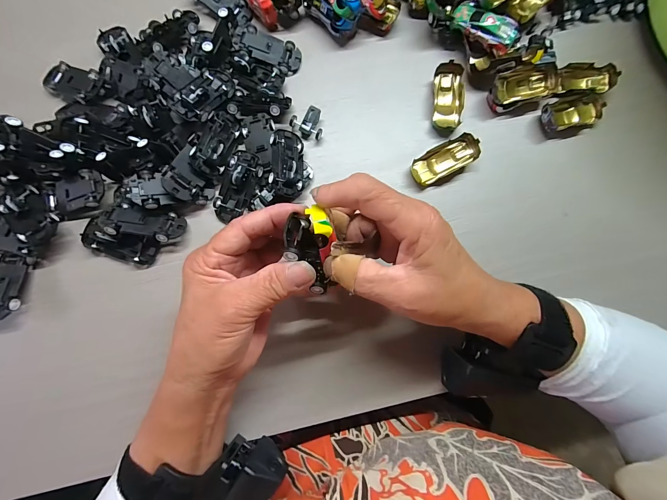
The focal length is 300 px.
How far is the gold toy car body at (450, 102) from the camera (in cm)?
29.9
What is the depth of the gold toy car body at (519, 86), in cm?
30.1
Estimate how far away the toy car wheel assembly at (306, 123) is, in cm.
28.8
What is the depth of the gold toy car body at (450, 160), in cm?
28.7
